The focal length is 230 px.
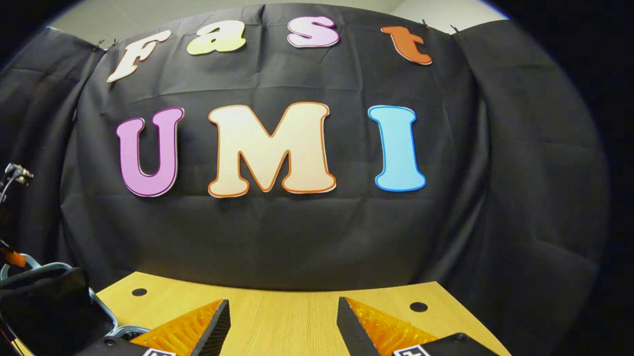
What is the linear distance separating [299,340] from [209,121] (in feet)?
2.375

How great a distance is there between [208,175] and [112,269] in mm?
656

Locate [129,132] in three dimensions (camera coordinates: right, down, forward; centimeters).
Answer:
(-64.4, -22.4, 55.4)

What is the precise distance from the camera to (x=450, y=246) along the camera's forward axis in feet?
2.172

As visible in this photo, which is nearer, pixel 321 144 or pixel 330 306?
pixel 330 306

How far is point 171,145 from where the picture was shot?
0.569m

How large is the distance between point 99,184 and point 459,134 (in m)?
1.363

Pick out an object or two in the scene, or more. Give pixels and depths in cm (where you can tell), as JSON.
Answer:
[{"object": "table", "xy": [283, 313], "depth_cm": 46.0}, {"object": "raised suitcase lid", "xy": [43, 313]}]

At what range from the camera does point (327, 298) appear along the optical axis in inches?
21.59

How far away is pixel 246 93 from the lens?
2.078 ft

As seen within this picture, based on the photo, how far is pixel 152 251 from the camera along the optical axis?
560mm

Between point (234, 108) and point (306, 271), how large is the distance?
0.613 meters

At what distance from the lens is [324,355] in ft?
0.988

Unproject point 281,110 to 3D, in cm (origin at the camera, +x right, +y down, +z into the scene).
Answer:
(-9.9, -23.6, 64.0)

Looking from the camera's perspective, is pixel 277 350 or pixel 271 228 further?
pixel 271 228

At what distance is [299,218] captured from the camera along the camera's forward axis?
24.23 inches

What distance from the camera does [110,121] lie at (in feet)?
1.798

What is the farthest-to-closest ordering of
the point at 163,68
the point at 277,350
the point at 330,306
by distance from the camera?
the point at 163,68
the point at 330,306
the point at 277,350
